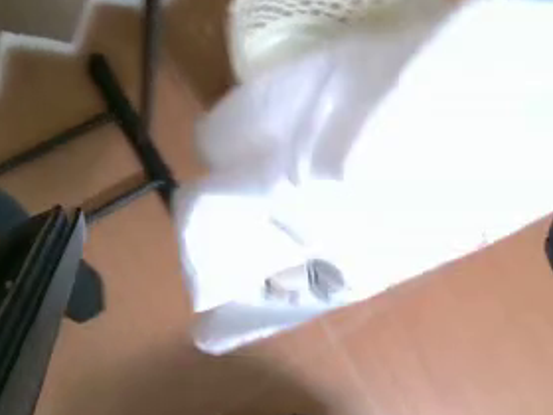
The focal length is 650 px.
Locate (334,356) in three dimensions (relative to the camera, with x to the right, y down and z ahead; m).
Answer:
(0.115, 0.300, 1.281)

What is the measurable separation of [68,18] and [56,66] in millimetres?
113

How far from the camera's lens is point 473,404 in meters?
1.32

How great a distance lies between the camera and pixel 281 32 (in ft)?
4.39

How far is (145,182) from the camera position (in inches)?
49.01

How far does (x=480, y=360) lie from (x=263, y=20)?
2.709 ft

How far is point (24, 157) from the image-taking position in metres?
1.21

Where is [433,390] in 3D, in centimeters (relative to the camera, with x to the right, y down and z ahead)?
(32.3, 37.8, 131.3)

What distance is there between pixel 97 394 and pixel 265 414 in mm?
320

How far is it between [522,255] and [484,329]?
0.19m

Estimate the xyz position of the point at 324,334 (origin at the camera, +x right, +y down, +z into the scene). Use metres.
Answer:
(0.096, 0.257, 1.287)

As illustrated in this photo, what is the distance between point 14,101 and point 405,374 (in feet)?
3.09

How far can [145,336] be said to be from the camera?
120.2 centimetres

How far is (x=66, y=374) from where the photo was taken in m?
1.16

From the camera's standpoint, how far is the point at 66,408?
1147 mm

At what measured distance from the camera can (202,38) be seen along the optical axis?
134.2cm

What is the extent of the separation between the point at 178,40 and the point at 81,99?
232 mm

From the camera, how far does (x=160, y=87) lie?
1304 millimetres
